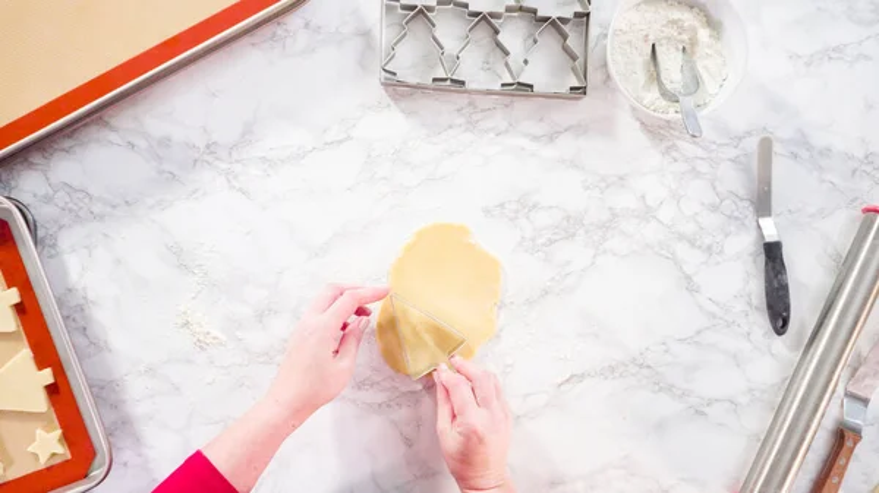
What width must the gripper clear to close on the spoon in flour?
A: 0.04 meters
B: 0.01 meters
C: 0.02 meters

A: 0.04 meters

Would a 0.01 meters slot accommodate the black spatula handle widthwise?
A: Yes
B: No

B: No

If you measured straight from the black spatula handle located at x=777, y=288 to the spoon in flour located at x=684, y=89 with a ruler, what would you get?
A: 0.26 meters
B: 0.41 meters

A: 0.26 meters

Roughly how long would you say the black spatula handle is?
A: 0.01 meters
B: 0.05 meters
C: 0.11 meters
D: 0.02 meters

C: 0.11 meters

